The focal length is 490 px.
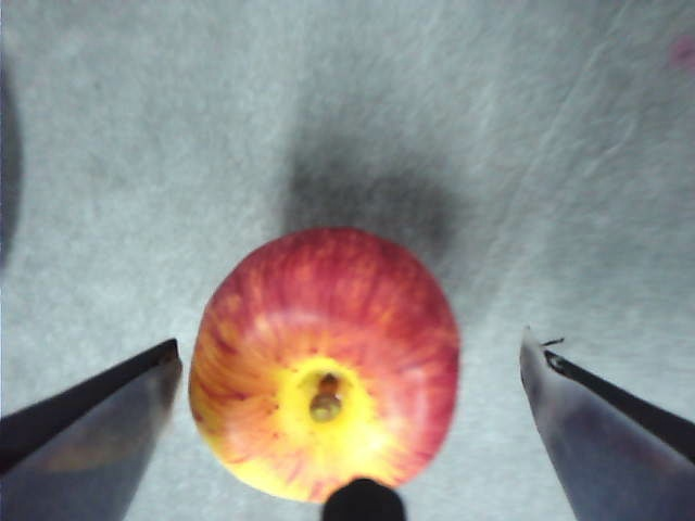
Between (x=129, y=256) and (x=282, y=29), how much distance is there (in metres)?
0.098

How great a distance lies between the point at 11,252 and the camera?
185 mm

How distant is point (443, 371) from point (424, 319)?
0.042 feet

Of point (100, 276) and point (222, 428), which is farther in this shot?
point (100, 276)

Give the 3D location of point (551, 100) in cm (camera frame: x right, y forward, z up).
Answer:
(6.5, 16.3, 5.3)

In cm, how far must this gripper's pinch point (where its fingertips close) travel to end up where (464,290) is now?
5.6

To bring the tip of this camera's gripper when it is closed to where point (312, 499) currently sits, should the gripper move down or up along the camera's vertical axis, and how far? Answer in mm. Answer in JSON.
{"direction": "down", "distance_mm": 33}

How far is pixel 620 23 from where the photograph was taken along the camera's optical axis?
0.522 feet

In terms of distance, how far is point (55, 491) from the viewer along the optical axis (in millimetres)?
82

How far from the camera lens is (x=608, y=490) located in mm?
97

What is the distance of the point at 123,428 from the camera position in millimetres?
101

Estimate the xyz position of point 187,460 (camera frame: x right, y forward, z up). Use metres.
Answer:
(-0.064, 0.188, -0.077)

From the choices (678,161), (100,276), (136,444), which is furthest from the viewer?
(100,276)

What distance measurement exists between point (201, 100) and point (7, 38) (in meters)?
0.076

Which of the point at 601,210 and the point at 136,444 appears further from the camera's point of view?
the point at 601,210

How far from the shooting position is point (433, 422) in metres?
0.114

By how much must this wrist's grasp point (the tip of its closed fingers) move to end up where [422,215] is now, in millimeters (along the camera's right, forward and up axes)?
(23, 37, 41)

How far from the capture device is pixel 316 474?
0.116 m

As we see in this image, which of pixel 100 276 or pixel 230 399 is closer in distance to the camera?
pixel 230 399

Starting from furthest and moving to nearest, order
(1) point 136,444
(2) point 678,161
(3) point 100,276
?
(3) point 100,276 > (2) point 678,161 > (1) point 136,444

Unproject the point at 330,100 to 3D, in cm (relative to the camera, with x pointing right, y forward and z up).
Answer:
(-0.9, 16.9, 5.5)

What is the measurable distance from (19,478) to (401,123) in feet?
0.461

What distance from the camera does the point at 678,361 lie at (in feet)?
0.554

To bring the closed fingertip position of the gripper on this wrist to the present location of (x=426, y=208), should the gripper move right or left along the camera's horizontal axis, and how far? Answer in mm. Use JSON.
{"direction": "right", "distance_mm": 25}

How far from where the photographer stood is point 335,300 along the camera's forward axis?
0.358ft

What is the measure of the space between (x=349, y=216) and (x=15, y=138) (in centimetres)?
12.6

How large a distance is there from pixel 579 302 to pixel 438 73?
0.092 metres
